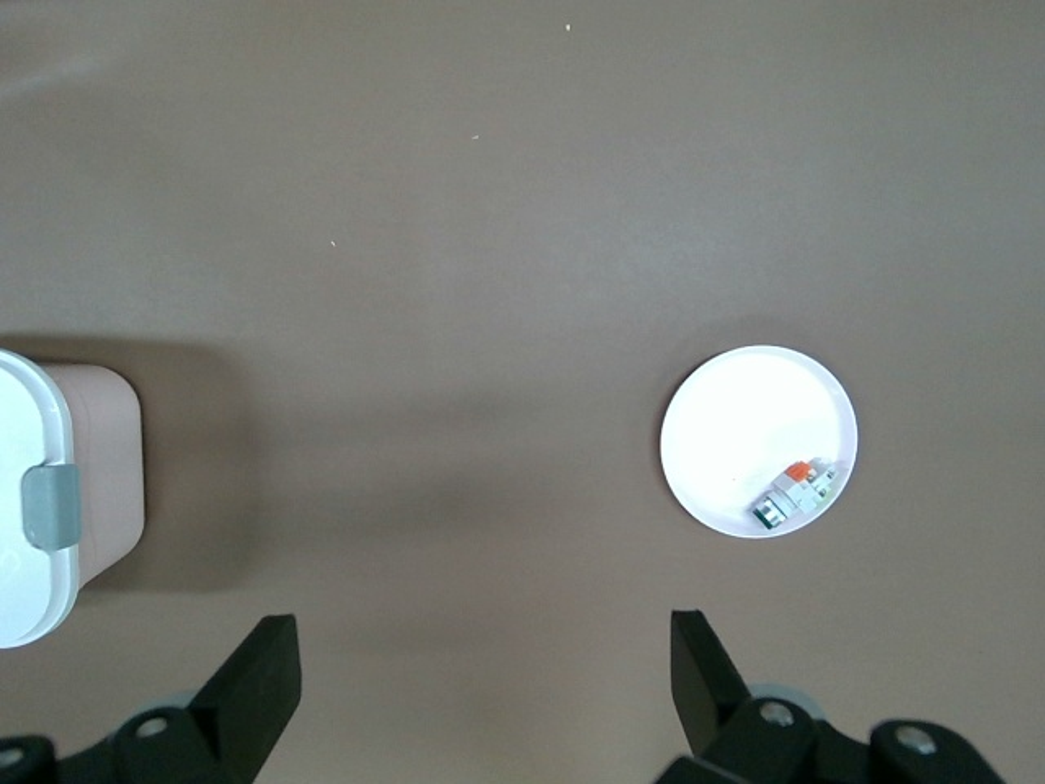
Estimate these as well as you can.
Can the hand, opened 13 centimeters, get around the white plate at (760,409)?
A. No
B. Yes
A
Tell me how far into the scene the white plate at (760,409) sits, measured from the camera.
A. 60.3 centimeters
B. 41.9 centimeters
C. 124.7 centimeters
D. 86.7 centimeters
A
